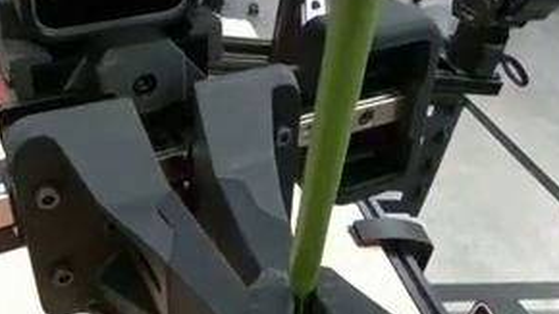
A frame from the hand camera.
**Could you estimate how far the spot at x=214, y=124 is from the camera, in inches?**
around 6.0 in

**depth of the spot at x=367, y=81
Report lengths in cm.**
around 20.2 cm

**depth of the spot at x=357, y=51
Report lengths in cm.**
around 7.5 cm

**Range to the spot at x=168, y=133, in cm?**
around 17.2 cm

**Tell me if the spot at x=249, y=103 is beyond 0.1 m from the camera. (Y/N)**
Y

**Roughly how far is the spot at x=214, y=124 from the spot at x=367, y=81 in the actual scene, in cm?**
around 6.7 cm

